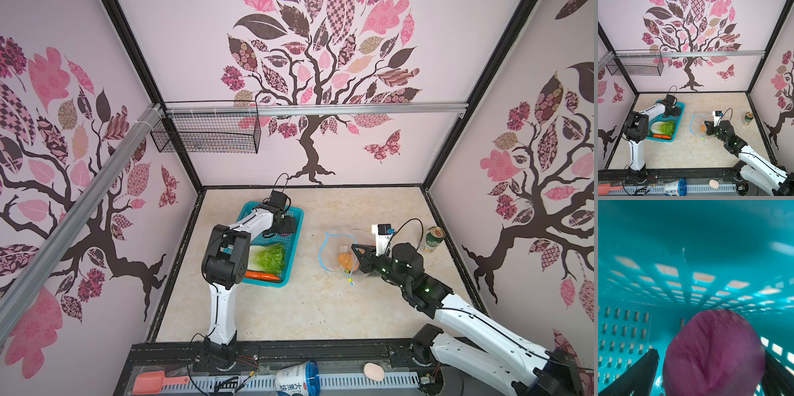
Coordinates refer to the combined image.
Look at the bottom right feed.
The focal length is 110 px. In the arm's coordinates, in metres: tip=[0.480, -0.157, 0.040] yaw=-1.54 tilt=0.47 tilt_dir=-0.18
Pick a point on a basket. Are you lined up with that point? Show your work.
Basket: at (603, 335)
Where the gripper would land: (705, 356)
Offset right in the image ≈ -0.097 m
Offset up in the image ≈ 0.012 m
Image right, in the arm's axes = (cos(yaw), sin(yaw)) = (cos(-1.54), sin(-1.54)) = (0.031, -1.000)
Image up, in the arm's axes = (-sin(yaw), cos(yaw)) = (1.000, 0.031)
Move = offset right × image right + offset up × image up = -0.097 × (0.031, -1.000) + 0.012 × (1.000, 0.031) = (0.009, 0.097) m
New position = tip + move = (0.480, -0.157) + (0.009, 0.097) = (0.489, -0.060) m
Length of the move = √(0.009² + 0.097²) = 0.097 m
Lined up (within 0.02 m)? 0.097 ≥ 0.02, so no
